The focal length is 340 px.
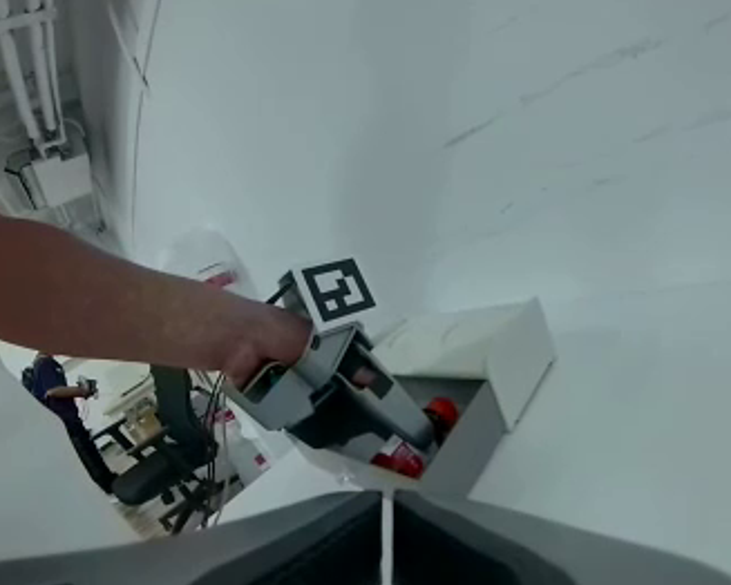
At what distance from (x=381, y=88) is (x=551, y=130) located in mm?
278

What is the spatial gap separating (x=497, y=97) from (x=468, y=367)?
0.35 m

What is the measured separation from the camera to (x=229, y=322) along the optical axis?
0.25m

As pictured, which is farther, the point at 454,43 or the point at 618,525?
the point at 454,43

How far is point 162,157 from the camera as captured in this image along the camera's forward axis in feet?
4.41

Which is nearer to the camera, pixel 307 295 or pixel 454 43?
pixel 307 295

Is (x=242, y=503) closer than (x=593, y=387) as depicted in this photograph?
No

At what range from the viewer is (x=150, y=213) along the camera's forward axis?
187.9 centimetres

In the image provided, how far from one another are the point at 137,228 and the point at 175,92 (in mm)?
1810

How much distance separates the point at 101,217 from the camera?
3747 millimetres

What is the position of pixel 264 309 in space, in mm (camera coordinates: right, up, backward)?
(-83, -13, -274)

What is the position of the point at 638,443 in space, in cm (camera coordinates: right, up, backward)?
(19.4, -10.5, -18.4)

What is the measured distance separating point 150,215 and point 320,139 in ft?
5.73

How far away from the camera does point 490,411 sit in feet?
0.79

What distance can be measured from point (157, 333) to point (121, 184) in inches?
107.03

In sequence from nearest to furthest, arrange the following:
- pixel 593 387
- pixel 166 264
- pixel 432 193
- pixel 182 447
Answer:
pixel 593 387
pixel 432 193
pixel 166 264
pixel 182 447

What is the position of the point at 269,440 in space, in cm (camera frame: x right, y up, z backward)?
(-35.9, -53.9, -115.2)

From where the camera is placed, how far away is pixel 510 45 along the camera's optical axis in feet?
1.16

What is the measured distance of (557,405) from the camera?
0.856 feet

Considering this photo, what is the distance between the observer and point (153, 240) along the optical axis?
84.05 inches

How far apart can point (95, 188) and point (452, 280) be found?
3779 millimetres

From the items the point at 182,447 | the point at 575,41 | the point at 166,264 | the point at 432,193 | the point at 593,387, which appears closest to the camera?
the point at 593,387

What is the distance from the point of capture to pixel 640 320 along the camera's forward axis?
0.30m
